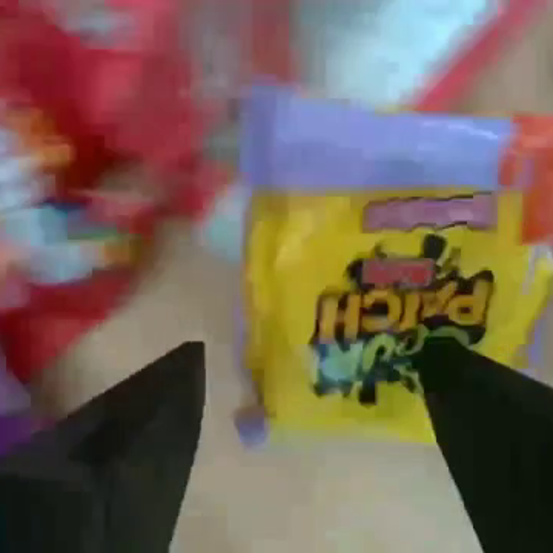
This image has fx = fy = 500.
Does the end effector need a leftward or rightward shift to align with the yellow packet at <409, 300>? Should be right.
